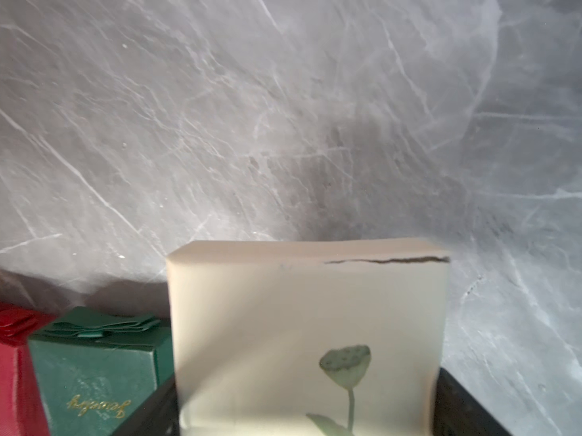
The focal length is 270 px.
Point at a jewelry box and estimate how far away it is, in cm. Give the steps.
Location: (307, 329)
Endpoints: (174, 359), (441, 356)
Size in the image = √((441 - 174)² + (359 - 356)²) = 267 px
Actual size ≈ 8.3 cm
Distance from the camera = focal length · actual size / size in the image = 270 · 8.3 / 267 = 8.4 cm
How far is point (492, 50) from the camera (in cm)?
13.6
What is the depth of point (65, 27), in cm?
15.7
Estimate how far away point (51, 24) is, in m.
0.16
